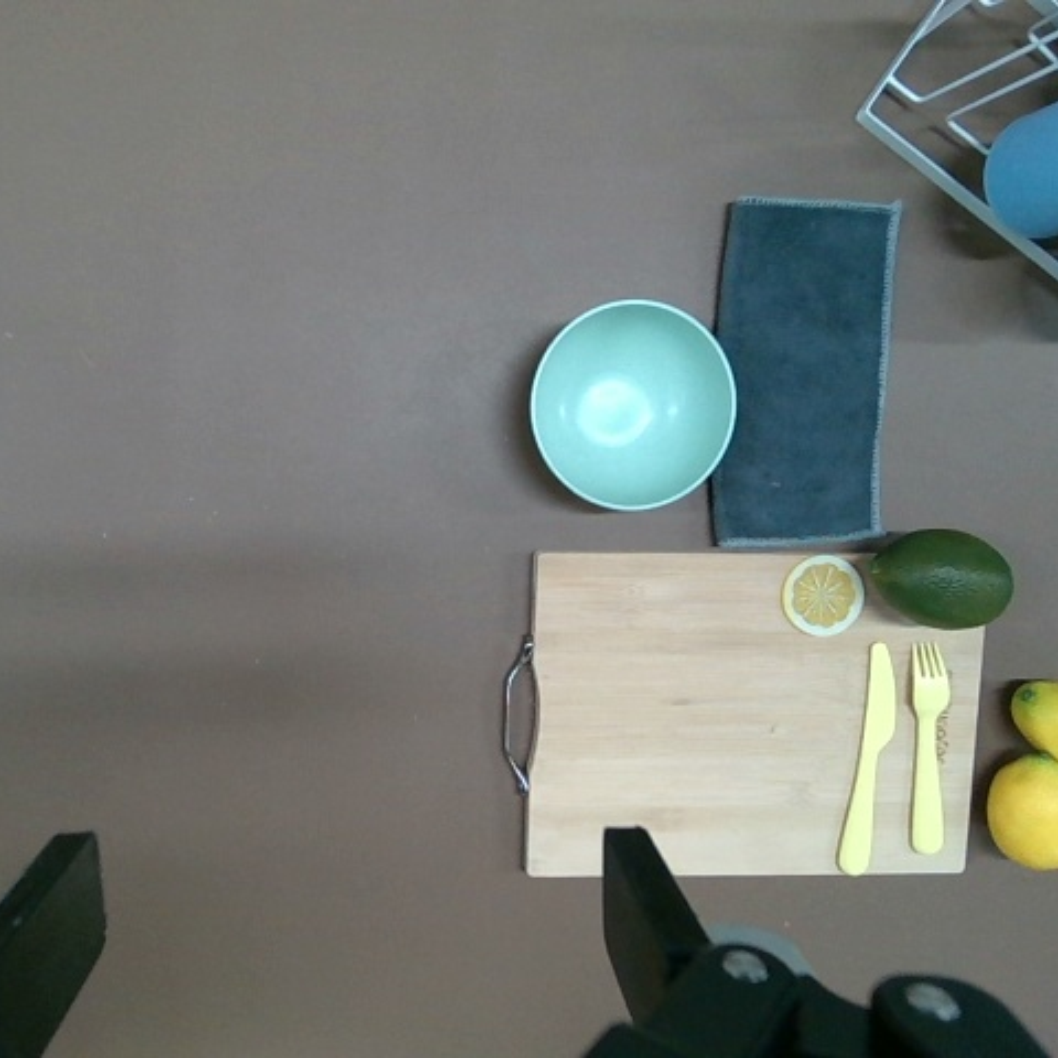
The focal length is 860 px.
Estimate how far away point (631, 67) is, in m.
0.57
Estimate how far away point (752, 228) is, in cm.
58.1
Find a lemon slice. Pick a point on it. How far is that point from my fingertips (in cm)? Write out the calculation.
Where the fingertips would meet: pixel (354, 843), depth ~ 16.4 cm
Lemon slice: pixel (825, 594), depth ~ 59.8 cm
Ahead = object depth - fingertip depth = 59.8 - 16.4 = 43.4 cm
Right of the fingertips ~ 30.3 cm
Down from the fingertips ~ -1.6 cm
Straight-line distance = sqrt(ahead**2 + right**2 + down**2) = sqrt(43.4**2 + 30.3**2 + (-1.6)**2) = 53.0 cm
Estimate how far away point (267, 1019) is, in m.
0.63
